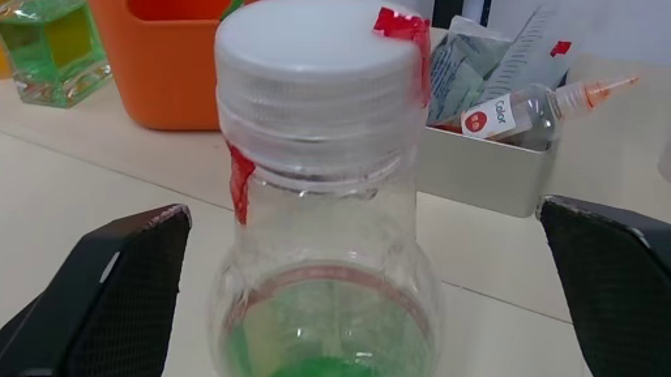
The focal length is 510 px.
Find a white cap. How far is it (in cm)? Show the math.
Position in the image: (317, 91)
Edge pixels: (217, 91), (418, 76)
Size in the image = sqrt((418 - 217)**2 + (91 - 76)**2) = 202 px
Physical size ~ 3.1 cm
Distance from the camera = focal length * physical size / size in the image = 510 * 3.1 / 202 = 7.8 cm
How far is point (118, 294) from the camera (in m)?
0.067
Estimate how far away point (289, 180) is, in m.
0.087
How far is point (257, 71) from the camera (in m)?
0.073
